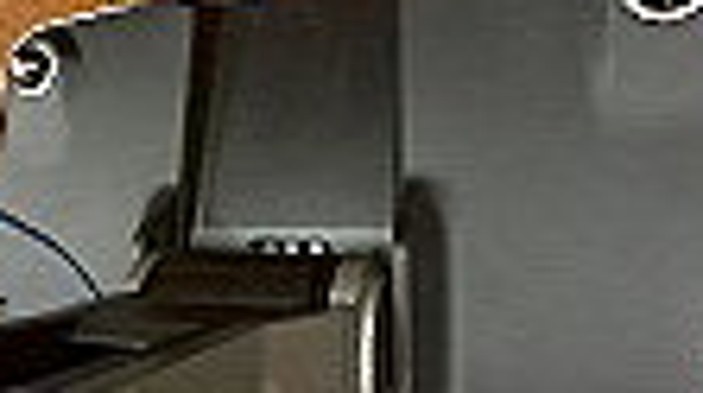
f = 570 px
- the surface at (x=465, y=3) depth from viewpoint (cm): 41.9
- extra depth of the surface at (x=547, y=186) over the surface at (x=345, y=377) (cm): 6.8
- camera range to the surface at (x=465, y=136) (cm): 40.5
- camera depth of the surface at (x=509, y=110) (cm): 40.2
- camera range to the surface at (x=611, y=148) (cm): 38.7
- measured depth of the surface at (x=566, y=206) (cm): 38.7
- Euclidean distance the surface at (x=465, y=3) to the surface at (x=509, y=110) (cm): 8.6
